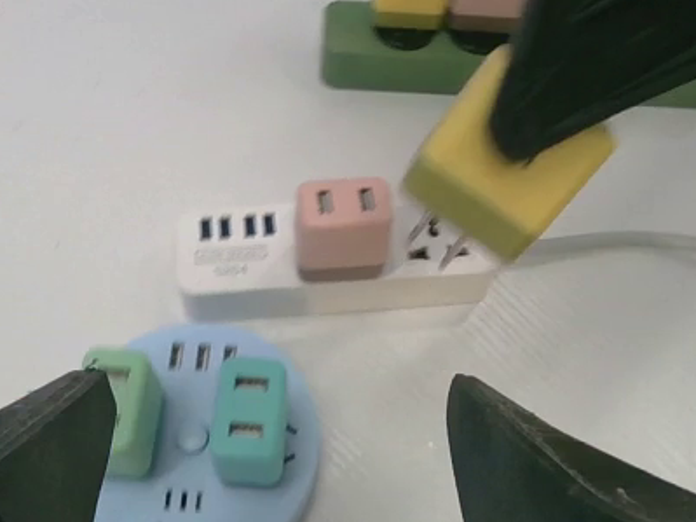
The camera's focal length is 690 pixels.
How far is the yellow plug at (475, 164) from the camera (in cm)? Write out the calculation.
True span ~ 4.0 cm
Endpoints: (434, 131), (550, 223)
Span in the image = sqrt((550 - 434)**2 + (223 - 131)**2) = 148 px
Depth = focal length * true span / span in the image = 690 * 4.0 / 148 = 18.6 cm
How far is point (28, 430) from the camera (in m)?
0.105
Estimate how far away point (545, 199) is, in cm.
17.7
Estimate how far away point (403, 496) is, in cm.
30.7
